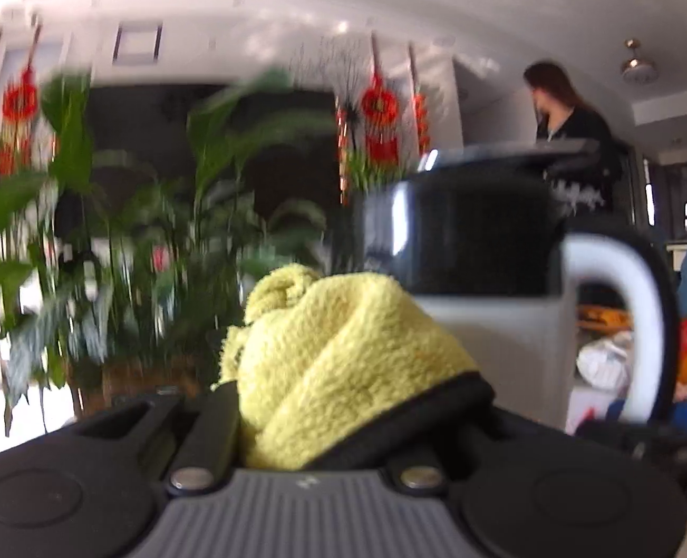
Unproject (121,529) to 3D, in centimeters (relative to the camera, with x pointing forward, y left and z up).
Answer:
(4.2, 3.1, -3.7)

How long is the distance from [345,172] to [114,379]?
2.106m

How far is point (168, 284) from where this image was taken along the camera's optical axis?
391 millimetres

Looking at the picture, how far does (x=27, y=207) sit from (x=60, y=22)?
2.590 meters

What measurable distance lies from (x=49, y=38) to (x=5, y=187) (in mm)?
2544

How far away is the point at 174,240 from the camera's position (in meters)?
0.543

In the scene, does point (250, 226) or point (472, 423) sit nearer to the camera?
point (472, 423)

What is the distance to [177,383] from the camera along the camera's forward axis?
483 mm

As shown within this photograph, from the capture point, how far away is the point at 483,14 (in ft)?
8.162

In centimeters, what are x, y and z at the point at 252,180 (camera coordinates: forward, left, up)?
(223.8, 53.1, 58.5)

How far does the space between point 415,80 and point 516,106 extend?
140.2 cm

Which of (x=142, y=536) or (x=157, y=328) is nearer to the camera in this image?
(x=142, y=536)

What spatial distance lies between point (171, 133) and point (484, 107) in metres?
3.176

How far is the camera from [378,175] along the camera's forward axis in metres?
2.418

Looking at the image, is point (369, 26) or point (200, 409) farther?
point (369, 26)

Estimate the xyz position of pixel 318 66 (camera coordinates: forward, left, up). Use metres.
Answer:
(2.444, 0.152, 1.475)

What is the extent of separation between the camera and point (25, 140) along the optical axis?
1685 mm

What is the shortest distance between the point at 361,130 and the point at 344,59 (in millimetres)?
576

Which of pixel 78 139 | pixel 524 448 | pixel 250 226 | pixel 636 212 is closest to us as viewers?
pixel 524 448

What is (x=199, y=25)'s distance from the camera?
2.126 meters

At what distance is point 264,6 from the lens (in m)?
2.167

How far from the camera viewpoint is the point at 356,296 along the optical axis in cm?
9.3

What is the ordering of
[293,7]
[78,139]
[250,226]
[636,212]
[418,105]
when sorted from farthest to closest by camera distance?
[636,212], [418,105], [293,7], [250,226], [78,139]
